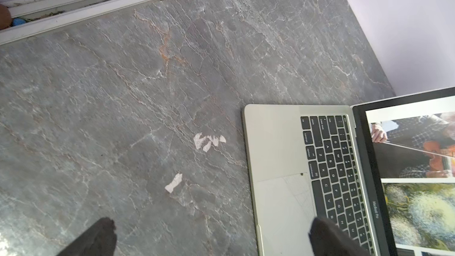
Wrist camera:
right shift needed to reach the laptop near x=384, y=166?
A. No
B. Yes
B.

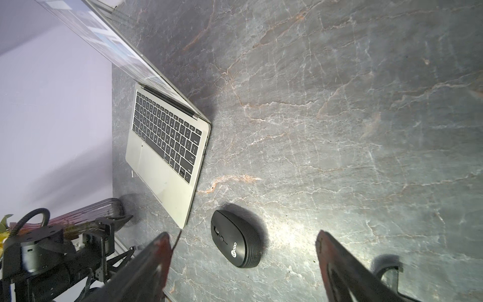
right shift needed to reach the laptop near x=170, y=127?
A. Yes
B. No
B.

